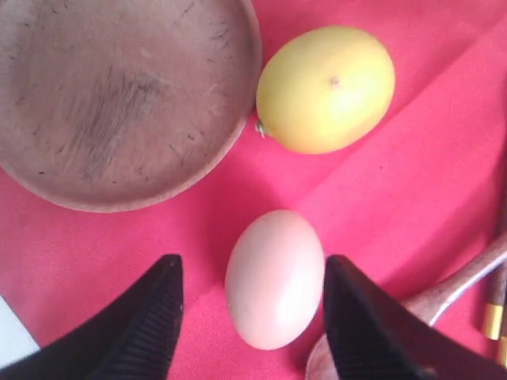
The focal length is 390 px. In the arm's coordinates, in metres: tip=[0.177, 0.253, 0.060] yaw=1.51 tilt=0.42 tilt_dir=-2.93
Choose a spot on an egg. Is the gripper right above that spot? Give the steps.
Egg: at (274, 277)
Spot straight below the gripper: (264, 263)
Gap right in the picture ≈ 0.004 m
Gap up in the picture ≈ -0.005 m
Picture right, in the arm's axes = (cos(yaw), sin(yaw)) = (cos(1.51), sin(1.51)) = (0.061, 0.998)
Picture up, in the arm's axes = (-sin(yaw), cos(yaw)) = (-0.998, 0.061)
Move = gap right × picture right + gap up × picture up = 0.004 × (0.061, 0.998) + (-0.005) × (-0.998, 0.061) = (0.005, 0.004) m
Target = tip + move = (0.177, 0.253) + (0.005, 0.004) = (0.182, 0.257) m
Length of the move = √(0.005² + 0.004²) = 0.006 m
Lined up (within 0.02 m)? 0.006 < 0.02, so yes
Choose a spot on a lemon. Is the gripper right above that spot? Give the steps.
Lemon: at (325, 86)
Spot straight below the gripper: (264, 263)
Gap right in the picture ≈ 0.023 m
Gap up in the picture ≈ 0.070 m
Picture right, in the arm's axes = (cos(yaw), sin(yaw)) = (cos(1.51), sin(1.51)) = (0.061, 0.998)
Picture up, in the arm's axes = (-sin(yaw), cos(yaw)) = (-0.998, 0.061)
Move = gap right × picture right + gap up × picture up = 0.023 × (0.061, 0.998) + 0.070 × (-0.998, 0.061) = (-0.068, 0.027) m
Target = tip + move = (0.177, 0.253) + (-0.068, 0.027) = (0.109, 0.280) m
Length of the move = √((-0.068)² + 0.027²) = 0.073 m
Lined up (within 0.02 m)? 0.073 ≥ 0.02, so no
